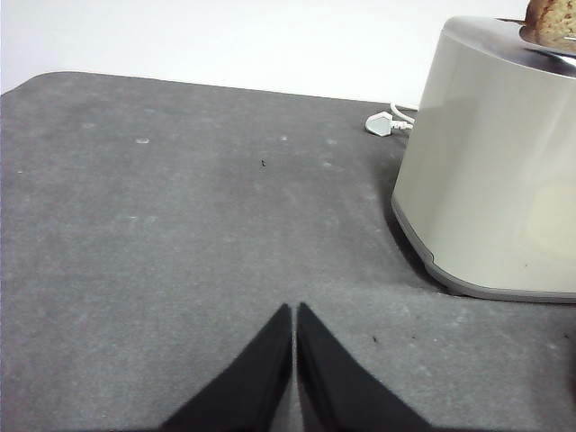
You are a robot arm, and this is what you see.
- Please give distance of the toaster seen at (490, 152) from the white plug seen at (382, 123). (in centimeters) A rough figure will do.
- Around 35 cm, point to point.
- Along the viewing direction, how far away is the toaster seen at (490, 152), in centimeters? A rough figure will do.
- 26 cm or so.
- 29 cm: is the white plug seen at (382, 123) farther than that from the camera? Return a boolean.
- True
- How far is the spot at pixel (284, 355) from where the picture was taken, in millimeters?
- Roughly 102 mm.
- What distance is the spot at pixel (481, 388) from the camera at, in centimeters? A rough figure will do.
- Around 25 cm.
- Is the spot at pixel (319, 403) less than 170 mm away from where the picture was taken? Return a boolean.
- True
